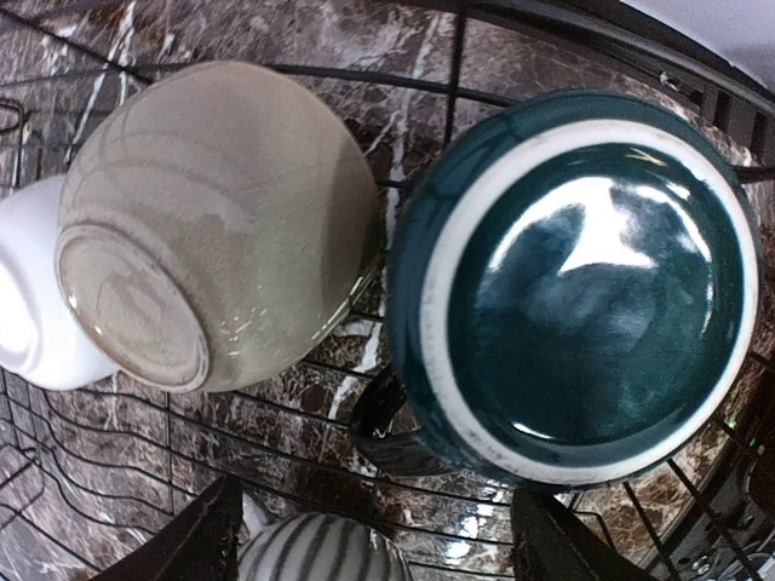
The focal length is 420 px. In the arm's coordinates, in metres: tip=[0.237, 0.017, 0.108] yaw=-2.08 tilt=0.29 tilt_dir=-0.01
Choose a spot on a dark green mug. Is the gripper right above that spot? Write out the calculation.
Dark green mug: at (574, 271)
Where the gripper would land: (409, 363)
Offset right in the image ≈ 0.037 m
Offset up in the image ≈ 0.059 m
Image right, in the arm's axes = (cos(yaw), sin(yaw)) = (cos(-2.08), sin(-2.08)) = (-0.487, -0.873)
Image up, in the arm's axes = (-sin(yaw), cos(yaw)) = (0.873, -0.487)
Move = offset right × image right + offset up × image up = 0.037 × (-0.487, -0.873) + 0.059 × (0.873, -0.487) = (0.033, -0.061) m
New position = tip + move = (0.237, 0.017) + (0.033, -0.061) = (0.270, -0.044) m
Length of the move = √(0.033² + (-0.061)²) = 0.069 m
Lined up (within 0.02 m)? 0.069 ≥ 0.02, so no
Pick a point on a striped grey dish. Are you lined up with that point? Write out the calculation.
Striped grey dish: at (308, 547)
Where the gripper would land: (409, 363)
Offset right in the image ≈ -0.037 m
Offset up in the image ≈ -0.067 m
Image right, in the arm's axes = (cos(yaw), sin(yaw)) = (cos(-2.08), sin(-2.08)) = (-0.487, -0.873)
Image up, in the arm's axes = (-sin(yaw), cos(yaw)) = (0.873, -0.487)
Move = offset right × image right + offset up × image up = -0.037 × (-0.487, -0.873) + (-0.067) × (0.873, -0.487) = (-0.040, 0.065) m
New position = tip + move = (0.237, 0.017) + (-0.040, 0.065) = (0.197, 0.082) m
Length of the move = √((-0.040)² + 0.065²) = 0.076 m
Lined up (within 0.02 m)? 0.076 ≥ 0.02, so no
